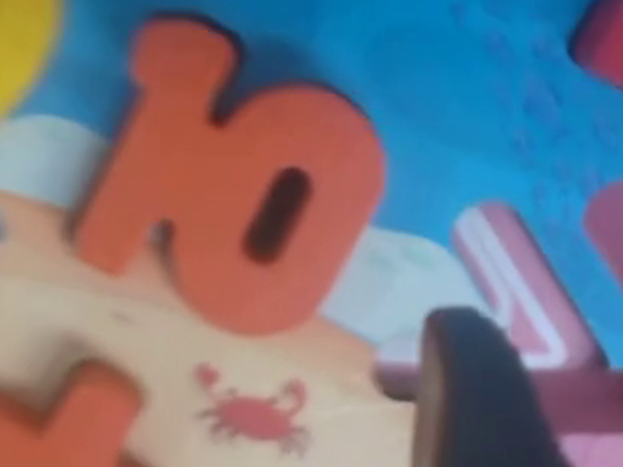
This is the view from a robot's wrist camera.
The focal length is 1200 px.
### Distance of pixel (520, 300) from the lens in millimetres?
It's roughly 178 millimeters from the lens.

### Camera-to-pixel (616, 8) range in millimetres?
Close to 168 millimeters.

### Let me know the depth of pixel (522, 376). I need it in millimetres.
That's 102 millimeters.

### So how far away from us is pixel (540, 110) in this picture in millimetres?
The depth is 174 millimeters.

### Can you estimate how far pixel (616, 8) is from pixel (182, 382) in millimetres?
Around 82 millimeters, point to point.

